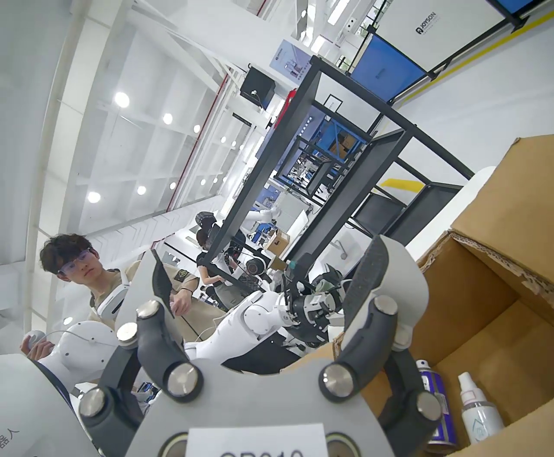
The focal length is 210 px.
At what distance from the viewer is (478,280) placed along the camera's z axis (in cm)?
26.2

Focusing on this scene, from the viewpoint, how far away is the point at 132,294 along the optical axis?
3.54 inches

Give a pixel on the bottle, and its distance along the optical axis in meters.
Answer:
(477,413), 0.207 meters

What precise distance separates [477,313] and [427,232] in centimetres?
27.9

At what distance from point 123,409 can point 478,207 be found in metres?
0.323

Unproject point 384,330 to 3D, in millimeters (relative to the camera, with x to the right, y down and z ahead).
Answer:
(36, 32, 66)

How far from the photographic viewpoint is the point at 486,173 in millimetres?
430

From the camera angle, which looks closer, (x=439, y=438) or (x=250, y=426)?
(x=250, y=426)

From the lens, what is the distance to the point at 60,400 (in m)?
0.333

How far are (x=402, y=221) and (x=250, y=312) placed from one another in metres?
0.863

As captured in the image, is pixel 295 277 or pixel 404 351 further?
pixel 295 277

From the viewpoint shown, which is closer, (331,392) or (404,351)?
(331,392)

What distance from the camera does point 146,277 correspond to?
95mm

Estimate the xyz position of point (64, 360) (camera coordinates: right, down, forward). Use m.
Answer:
(-0.423, 0.270, 0.410)

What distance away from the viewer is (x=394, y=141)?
64.0 centimetres

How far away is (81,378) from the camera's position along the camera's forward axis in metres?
0.425

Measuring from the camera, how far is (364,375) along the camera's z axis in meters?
0.059

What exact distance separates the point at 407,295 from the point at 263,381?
57 millimetres
